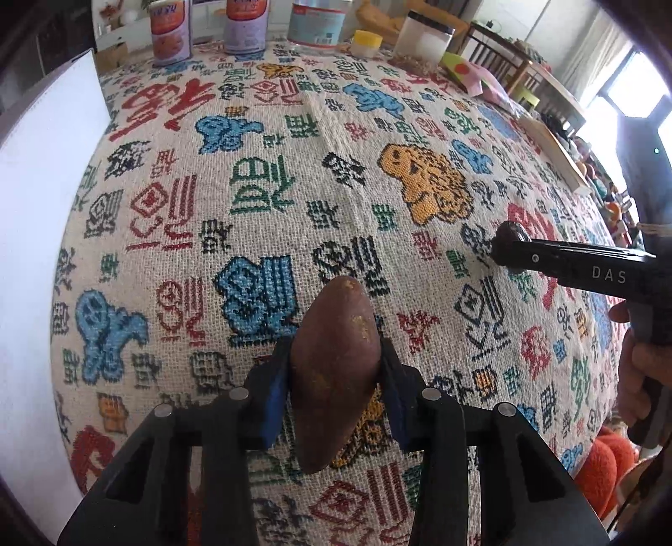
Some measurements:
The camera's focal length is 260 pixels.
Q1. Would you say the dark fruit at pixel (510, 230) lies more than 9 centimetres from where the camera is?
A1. yes

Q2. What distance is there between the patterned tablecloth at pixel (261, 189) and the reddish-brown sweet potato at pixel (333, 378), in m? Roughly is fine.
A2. 0.13 metres

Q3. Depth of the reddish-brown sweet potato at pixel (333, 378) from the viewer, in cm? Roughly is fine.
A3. 9 centimetres

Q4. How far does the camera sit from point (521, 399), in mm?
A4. 141 millimetres

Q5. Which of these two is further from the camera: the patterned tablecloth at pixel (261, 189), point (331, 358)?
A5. the patterned tablecloth at pixel (261, 189)

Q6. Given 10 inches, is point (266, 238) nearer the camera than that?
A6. yes

